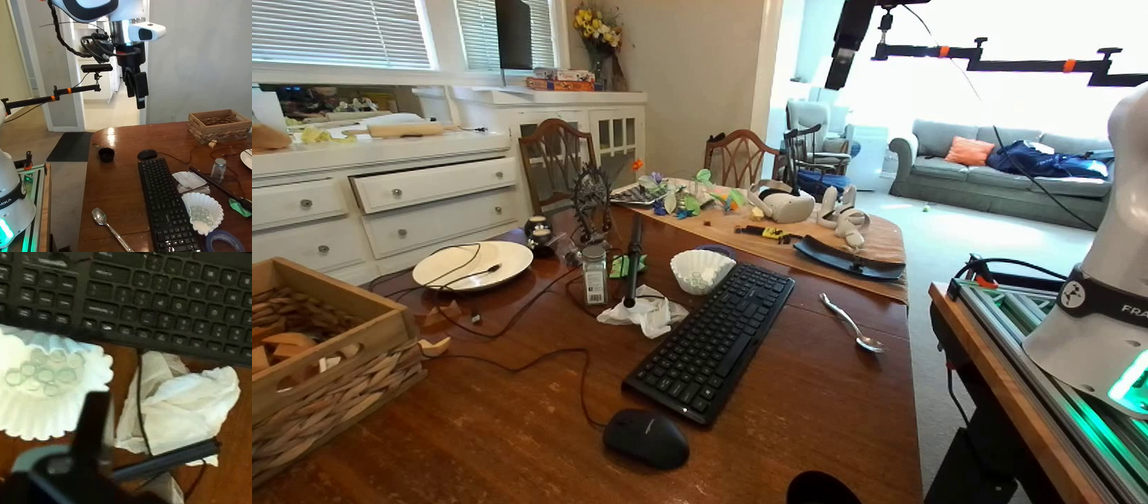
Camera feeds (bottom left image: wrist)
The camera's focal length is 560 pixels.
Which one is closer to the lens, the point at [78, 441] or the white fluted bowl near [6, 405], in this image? I'd say the point at [78, 441].
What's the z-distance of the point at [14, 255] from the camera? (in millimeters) The camera is 538 millimeters from the point at [14, 255].
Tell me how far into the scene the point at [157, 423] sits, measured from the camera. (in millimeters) About 632 millimeters from the camera.
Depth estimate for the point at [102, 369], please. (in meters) Roughly 0.572 meters.
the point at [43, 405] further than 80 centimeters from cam nope
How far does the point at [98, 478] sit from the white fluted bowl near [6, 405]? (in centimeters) Just about 51.5 centimeters.
